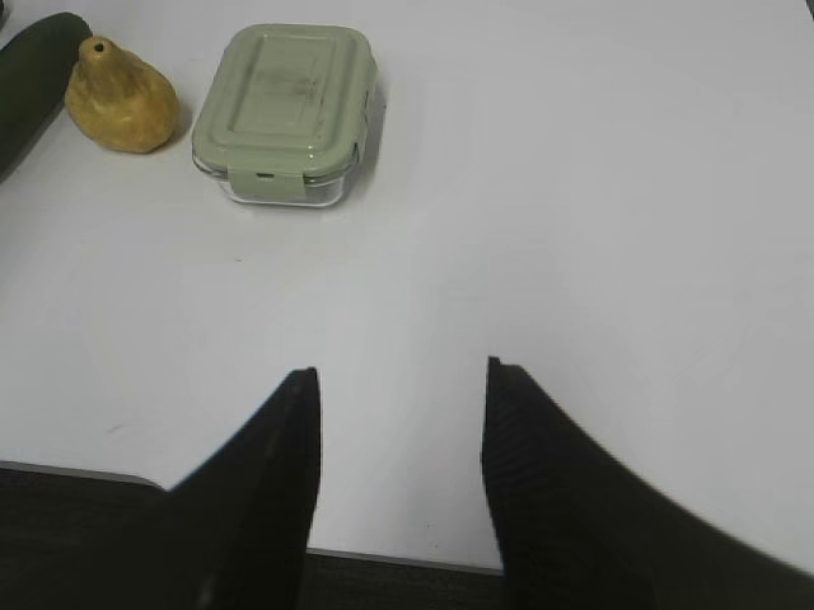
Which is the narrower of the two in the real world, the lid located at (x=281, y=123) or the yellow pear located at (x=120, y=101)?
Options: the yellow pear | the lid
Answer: the yellow pear
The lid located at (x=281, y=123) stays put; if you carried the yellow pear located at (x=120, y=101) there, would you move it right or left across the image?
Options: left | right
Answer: right
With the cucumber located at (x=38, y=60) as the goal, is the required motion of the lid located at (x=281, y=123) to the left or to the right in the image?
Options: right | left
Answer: left
